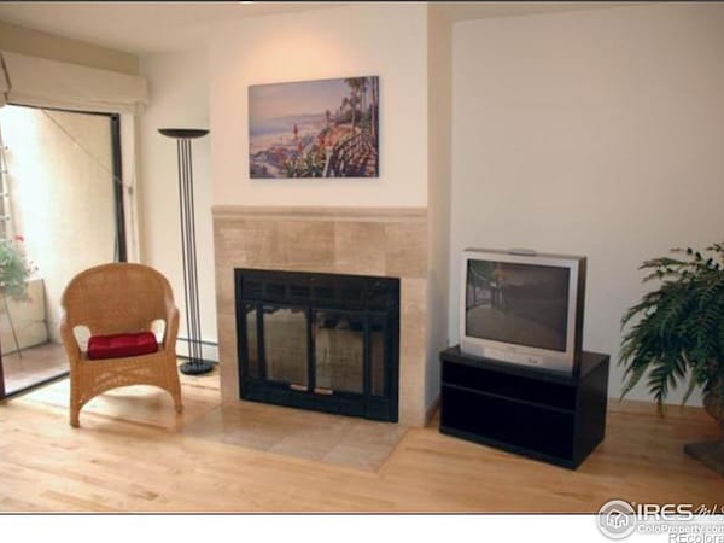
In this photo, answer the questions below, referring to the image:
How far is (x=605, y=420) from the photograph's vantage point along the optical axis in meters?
2.72

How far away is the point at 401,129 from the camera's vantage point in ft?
8.83

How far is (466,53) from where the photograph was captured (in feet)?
9.93

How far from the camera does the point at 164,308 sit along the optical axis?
3304 millimetres

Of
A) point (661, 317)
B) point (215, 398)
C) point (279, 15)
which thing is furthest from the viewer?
point (215, 398)

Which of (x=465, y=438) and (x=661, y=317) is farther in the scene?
(x=465, y=438)

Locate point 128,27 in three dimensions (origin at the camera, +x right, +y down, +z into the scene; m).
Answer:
(-0.67, -0.70, 1.75)

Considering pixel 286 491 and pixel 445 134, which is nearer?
pixel 286 491

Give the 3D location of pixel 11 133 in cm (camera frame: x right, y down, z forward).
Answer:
(-181, -71, 314)

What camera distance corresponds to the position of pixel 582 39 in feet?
9.27

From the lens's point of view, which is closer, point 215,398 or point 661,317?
point 661,317

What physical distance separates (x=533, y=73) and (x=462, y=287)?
3.67ft

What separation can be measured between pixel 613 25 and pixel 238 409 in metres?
2.56

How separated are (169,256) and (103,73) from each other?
1.15 m

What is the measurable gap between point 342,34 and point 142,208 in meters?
1.92

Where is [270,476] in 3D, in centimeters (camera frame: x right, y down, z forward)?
(-36, 81, 242)

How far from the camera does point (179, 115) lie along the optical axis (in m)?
3.67

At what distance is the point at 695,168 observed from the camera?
2.74m

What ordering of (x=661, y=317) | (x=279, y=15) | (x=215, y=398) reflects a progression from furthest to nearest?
(x=215, y=398) > (x=279, y=15) > (x=661, y=317)

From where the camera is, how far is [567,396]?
2.47 m

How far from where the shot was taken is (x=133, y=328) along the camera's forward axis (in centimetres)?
331

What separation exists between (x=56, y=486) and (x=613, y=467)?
2.19 metres

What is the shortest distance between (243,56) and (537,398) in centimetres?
205
